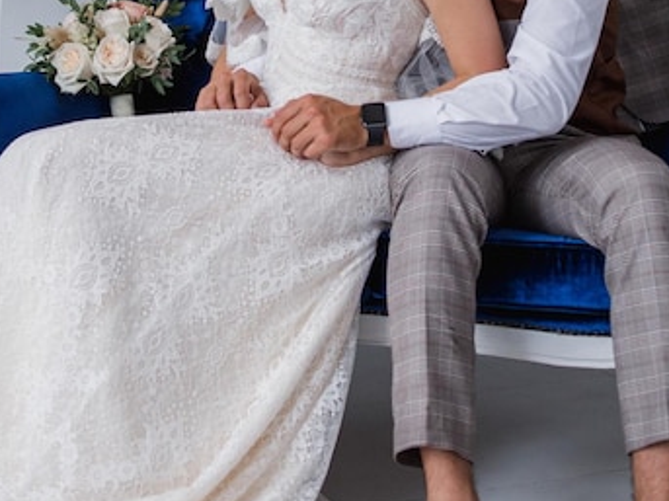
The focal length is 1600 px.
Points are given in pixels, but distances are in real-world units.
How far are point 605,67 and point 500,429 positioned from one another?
2.53 feet

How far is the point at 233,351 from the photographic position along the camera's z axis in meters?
2.31

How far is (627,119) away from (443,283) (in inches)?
24.0

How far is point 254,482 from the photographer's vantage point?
226 cm

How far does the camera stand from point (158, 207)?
2292 mm

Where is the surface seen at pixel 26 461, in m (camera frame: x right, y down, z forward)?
(-0.43, 0.30, 2.23)

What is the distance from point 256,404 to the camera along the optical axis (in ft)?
7.53

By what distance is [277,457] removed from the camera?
90.2 inches

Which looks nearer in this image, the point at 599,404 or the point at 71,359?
the point at 71,359

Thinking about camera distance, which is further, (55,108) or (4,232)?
(55,108)

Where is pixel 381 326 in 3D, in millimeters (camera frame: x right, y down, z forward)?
(72, 118, 2474)

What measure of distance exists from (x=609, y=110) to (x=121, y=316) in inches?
34.3

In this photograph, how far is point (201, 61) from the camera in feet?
10.6

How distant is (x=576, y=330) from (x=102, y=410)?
722mm

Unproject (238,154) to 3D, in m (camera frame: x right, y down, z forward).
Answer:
(-0.14, -0.14, 2.36)

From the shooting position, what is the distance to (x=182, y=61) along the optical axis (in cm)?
316

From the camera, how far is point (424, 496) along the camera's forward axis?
2.63 meters

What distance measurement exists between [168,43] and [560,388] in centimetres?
105

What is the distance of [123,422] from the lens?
2221mm

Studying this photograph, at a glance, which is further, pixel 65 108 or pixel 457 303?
pixel 65 108

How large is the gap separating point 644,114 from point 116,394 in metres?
1.10
